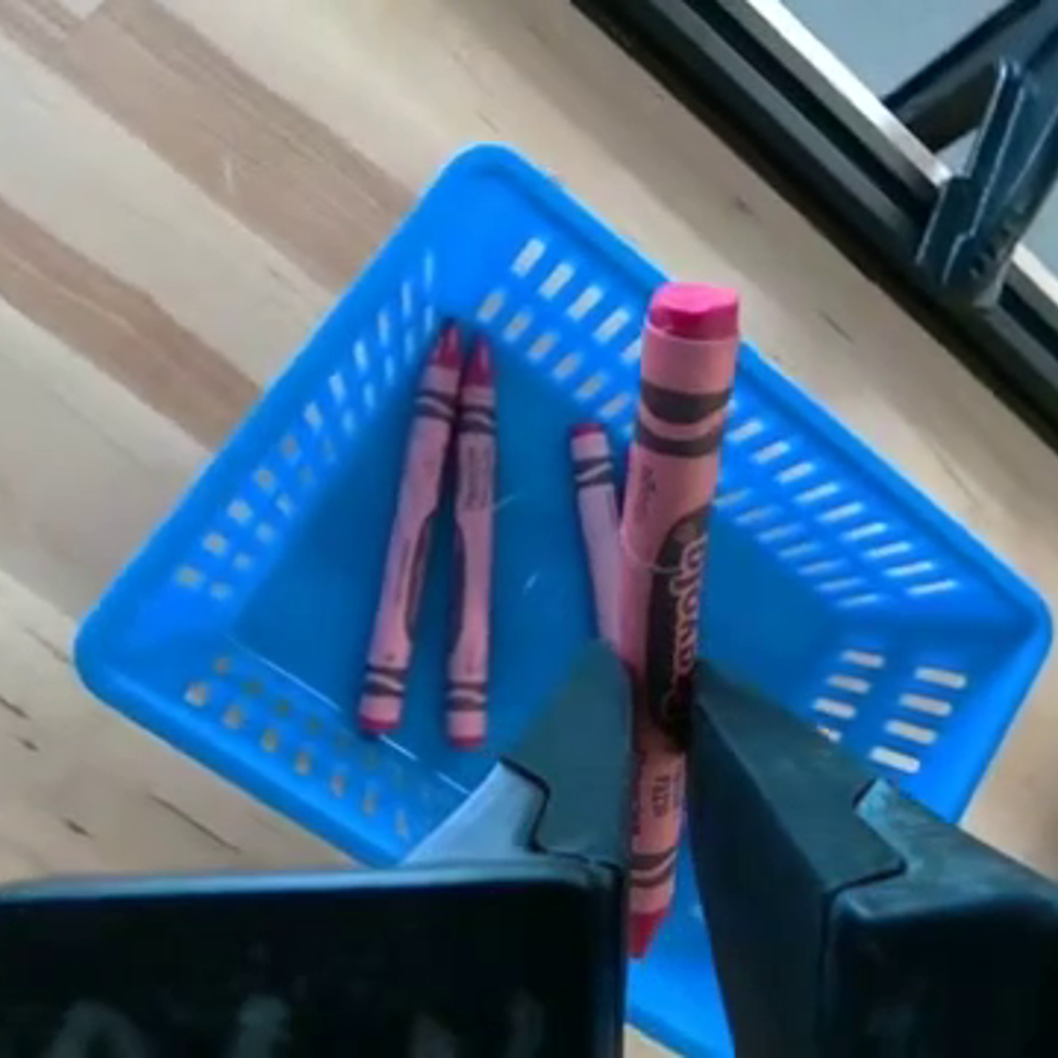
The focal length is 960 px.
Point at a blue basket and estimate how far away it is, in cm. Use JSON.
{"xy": [868, 615], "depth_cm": 23.3}
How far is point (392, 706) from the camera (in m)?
0.207
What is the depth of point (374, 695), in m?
0.206
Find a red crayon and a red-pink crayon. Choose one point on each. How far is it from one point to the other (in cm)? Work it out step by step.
Red crayon: pixel (474, 436), depth ≈ 21.4 cm
Red-pink crayon: pixel (389, 648), depth ≈ 20.5 cm
Difference in the image plane ≈ 4.9 cm
Depth difference = 21.4 − 20.5 = 0.9 cm
Total distance = √(difference in the image plane² + depth difference²) = √(4.9² + 0.9²) = 5.0 cm
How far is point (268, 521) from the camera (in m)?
0.187
